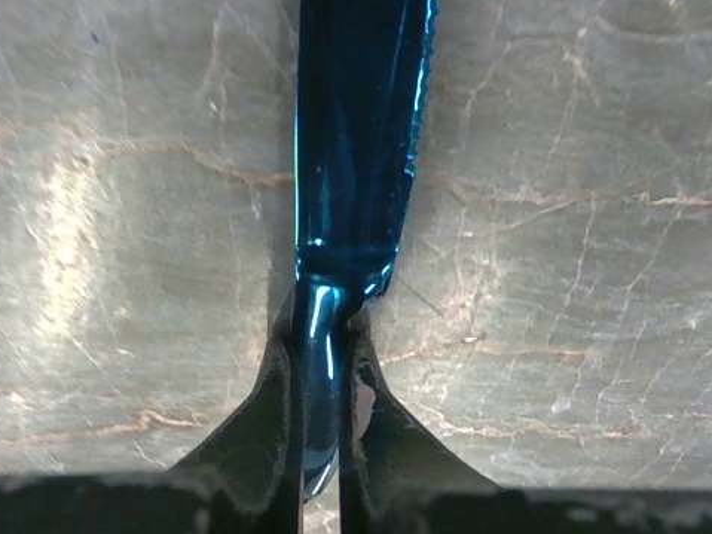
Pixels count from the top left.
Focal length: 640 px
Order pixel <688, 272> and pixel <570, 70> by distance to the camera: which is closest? Pixel <570, 70>, by the look of it.
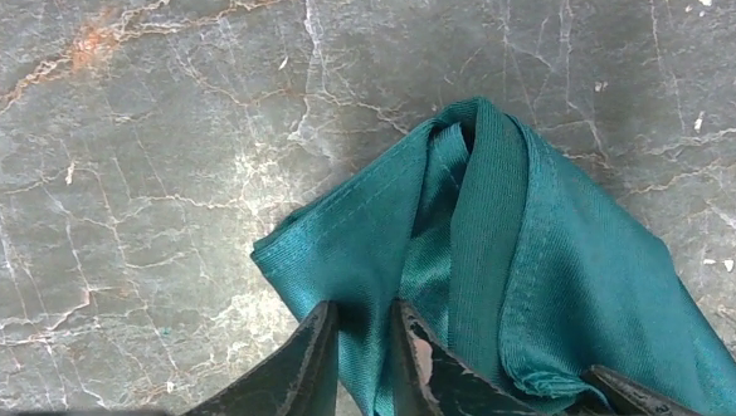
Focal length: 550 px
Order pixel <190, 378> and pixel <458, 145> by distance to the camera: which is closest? Pixel <458, 145>, by the look of it.
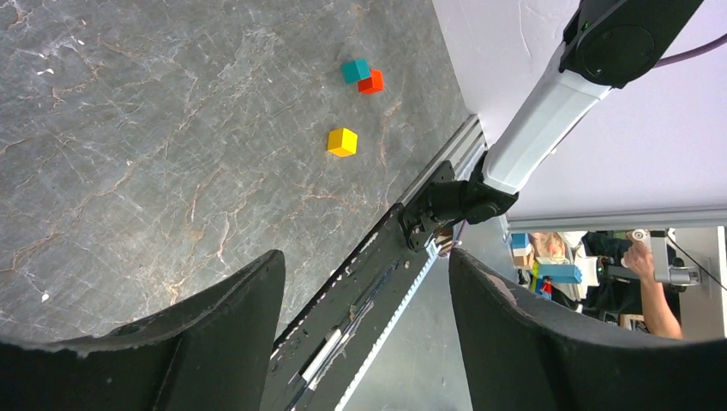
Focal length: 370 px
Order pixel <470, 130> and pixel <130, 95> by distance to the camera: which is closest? Pixel <130, 95>, by the look of it.
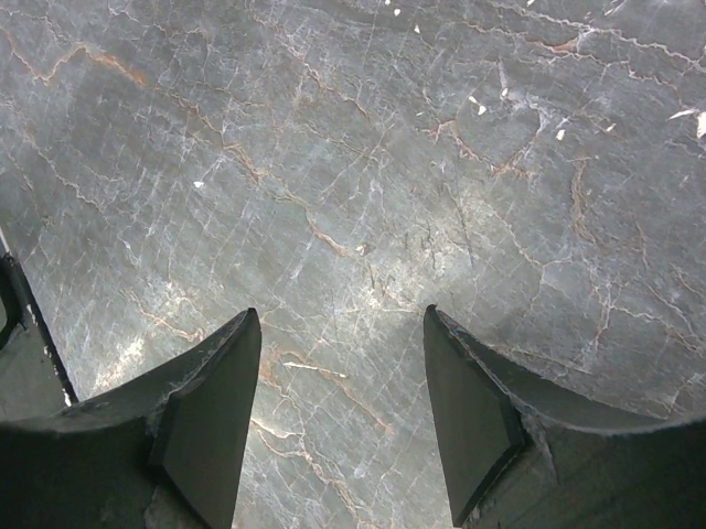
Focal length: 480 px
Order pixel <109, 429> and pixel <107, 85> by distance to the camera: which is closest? Pixel <109, 429>, by the look of it.
